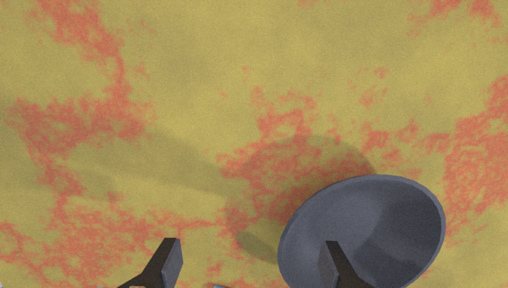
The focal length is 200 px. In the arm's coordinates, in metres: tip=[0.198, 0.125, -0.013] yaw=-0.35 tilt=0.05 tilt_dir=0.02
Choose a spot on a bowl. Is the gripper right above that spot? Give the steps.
Bowl: pixel (366, 231)
Spot straight below the gripper: (249, 208)
Offset right in the image ≈ 0.095 m
Offset up in the image ≈ -0.020 m
Image right, in the arm's axes = (cos(yaw), sin(yaw)) = (cos(-0.35), sin(-0.35)) = (0.939, -0.343)
Image up, in the arm's axes = (-sin(yaw), cos(yaw)) = (0.343, 0.939)
Move = offset right * image right + offset up * image up = 0.095 * (0.939, -0.343) + (-0.020) * (0.343, 0.939) = (0.082, -0.051) m
New position = tip + move = (0.198, 0.125) + (0.082, -0.051) = (0.280, 0.074) m
Length of the move = sqrt(0.082^2 + (-0.051)^2) = 0.097 m
Lined up (within 0.02 m)? 0.097 >= 0.02, so no
